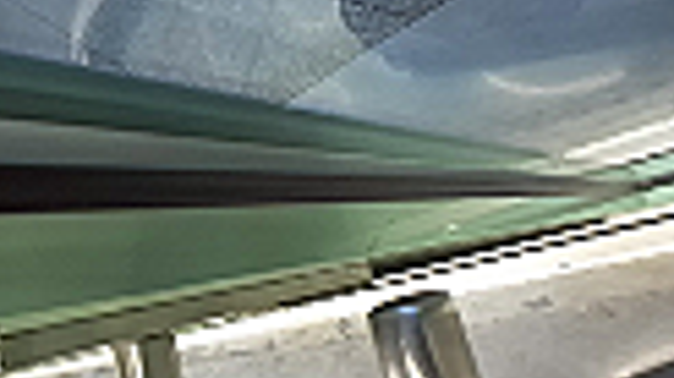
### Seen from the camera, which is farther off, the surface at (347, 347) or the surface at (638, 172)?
surface at (347, 347)

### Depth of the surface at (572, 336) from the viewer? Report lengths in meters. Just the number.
1.071

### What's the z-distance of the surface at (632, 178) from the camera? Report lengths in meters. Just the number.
0.757

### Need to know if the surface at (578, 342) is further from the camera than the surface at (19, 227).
Yes.

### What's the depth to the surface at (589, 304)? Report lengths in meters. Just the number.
1.052

